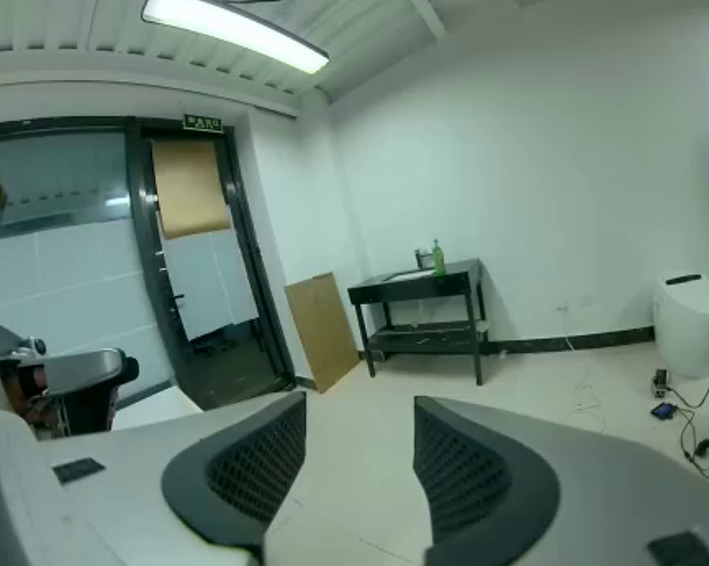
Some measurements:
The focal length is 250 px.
**Tell me the distance between the camera and the spot at pixel <210, 303>. (Unit: metres) Digits only.**
2.09

**which is nearer, the spot at pixel <449, 69> or the spot at pixel <547, 138>**
spot at pixel <547, 138>

**does the camera sit more than 1 metre from the spot at pixel <264, 370>
Answer yes or no.**
Yes

**Find out if the spot at pixel <230, 77> is farther than 3 metres from the camera
Answer yes or no.**
No

**What's the distance to the spot at pixel <185, 123> from the camera position in metres? Digits only.**
1.67

**What is the depth value of the spot at pixel <200, 105> in metres? Digits only.**
1.78

